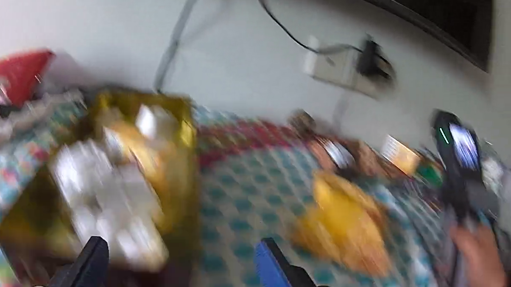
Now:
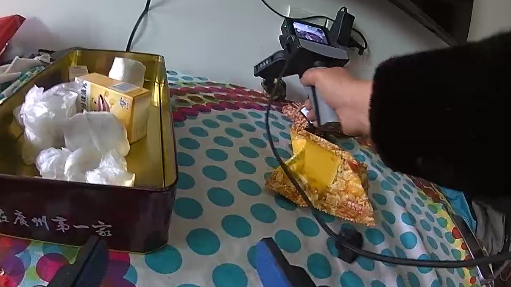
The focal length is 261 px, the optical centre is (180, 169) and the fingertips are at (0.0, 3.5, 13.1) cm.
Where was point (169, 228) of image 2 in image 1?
[192, 280]
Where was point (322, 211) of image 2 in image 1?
[341, 260]
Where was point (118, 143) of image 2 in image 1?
[147, 204]
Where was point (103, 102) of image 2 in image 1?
[133, 155]
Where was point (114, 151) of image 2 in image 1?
[143, 213]
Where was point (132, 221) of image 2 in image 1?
[159, 271]
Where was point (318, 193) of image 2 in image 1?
[338, 245]
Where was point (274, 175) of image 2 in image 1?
[297, 226]
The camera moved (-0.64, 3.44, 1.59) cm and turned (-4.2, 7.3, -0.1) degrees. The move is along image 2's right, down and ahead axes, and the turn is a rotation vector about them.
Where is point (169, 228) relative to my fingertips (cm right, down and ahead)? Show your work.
Same point in image 1: (192, 280)
Lens distortion: too large to triangulate
Depth by eye ~ 17.1 cm
Right of the camera = (x - centre x) * depth / focal length = (169 - 180) * 17.1 / 261 = -0.7 cm
Down from the camera = (y - centre y) * depth / focal length = (228 - 169) * 17.1 / 261 = 3.9 cm
Offset = (right, down, depth) - fingertips = (-0.7, 3.9, 17.1) - (0.0, 3.5, 13.1) = (-0.7, 0.4, 4.0) cm
Would the fingertips close on that exact spot? no
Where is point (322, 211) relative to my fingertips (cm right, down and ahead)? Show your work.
Same point in image 1: (341, 260)
Lens distortion: too large to triangulate
Depth by eye ~ 22.9 cm
Right of the camera ~ 14.1 cm
Down from the camera ~ 4.2 cm
Offset = (right, down, depth) - fingertips = (14.1, 4.2, 22.9) - (0.0, 3.5, 13.1) = (14.1, 0.7, 9.8) cm
Would the fingertips close on that exact spot? no
